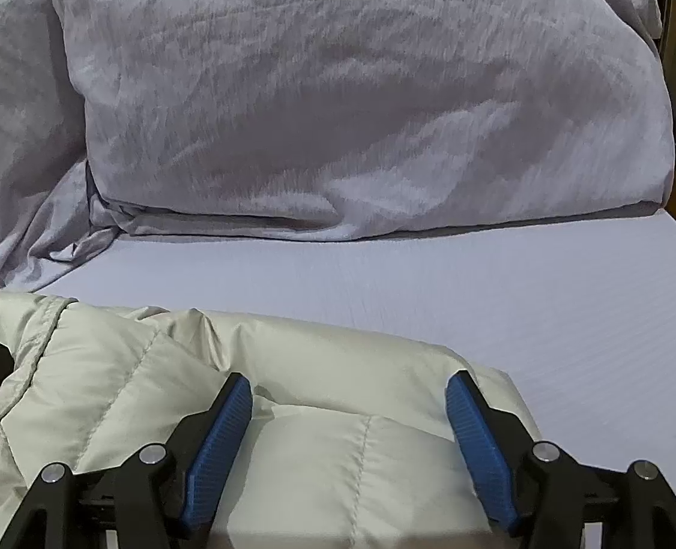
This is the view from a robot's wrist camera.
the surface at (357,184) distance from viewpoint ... 23.8 centimeters.
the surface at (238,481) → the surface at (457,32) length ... 24.4 centimeters.
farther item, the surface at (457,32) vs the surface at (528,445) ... The surface at (457,32).
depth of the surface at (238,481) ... 8.7 centimeters.
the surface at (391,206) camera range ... 24.0 centimeters.
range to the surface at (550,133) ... 21.8 centimeters.
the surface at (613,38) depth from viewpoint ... 18.8 centimeters.
